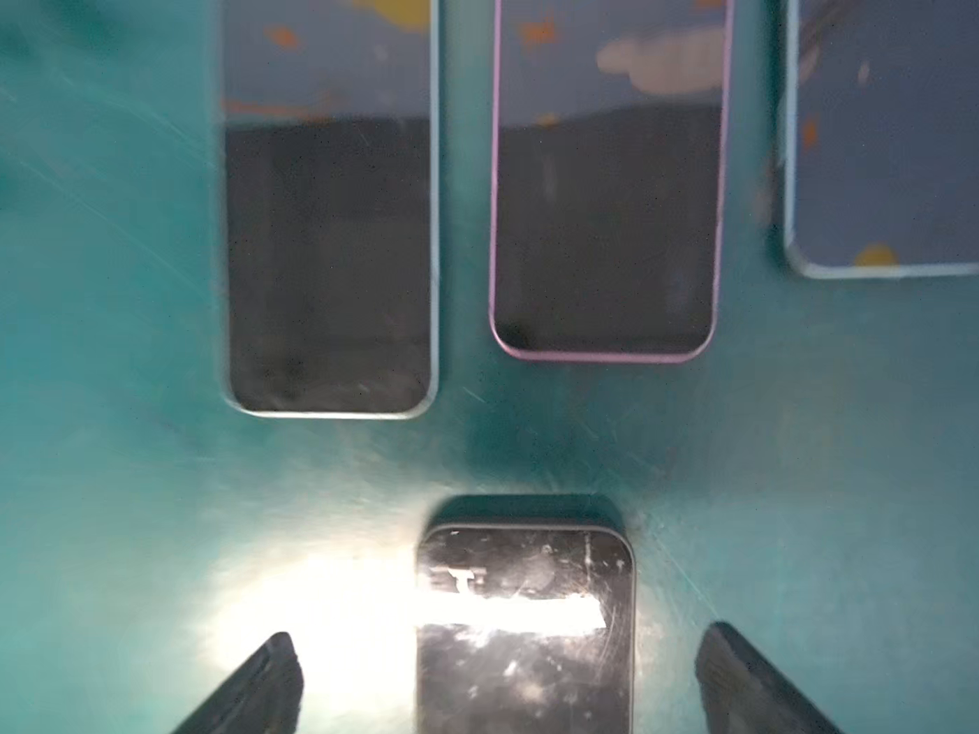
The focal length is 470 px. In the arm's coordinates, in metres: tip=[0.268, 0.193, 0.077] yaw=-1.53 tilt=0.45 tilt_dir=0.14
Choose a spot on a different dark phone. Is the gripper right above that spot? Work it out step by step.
Different dark phone: pixel (526, 591)
Going straight down, the gripper lands at: (494, 544)
Error right in the image ≈ 0.010 m
Error up in the image ≈ -0.014 m
Image right, in the arm's axes = (cos(yaw), sin(yaw)) = (cos(-1.53), sin(-1.53)) = (0.041, -0.999)
Image up, in the arm's axes = (-sin(yaw), cos(yaw)) = (0.999, 0.041)
Move = error right × image right + error up × image up = 0.010 × (0.041, -0.999) + (-0.014) × (0.999, 0.041) = (-0.014, -0.011) m
New position = tip + move = (0.268, 0.193) + (-0.014, -0.011) = (0.254, 0.182) m
Distance to move = √((-0.014)² + (-0.011)²) = 0.018 m
Lined up (within 0.02 m)? 0.018 < 0.02, so yes
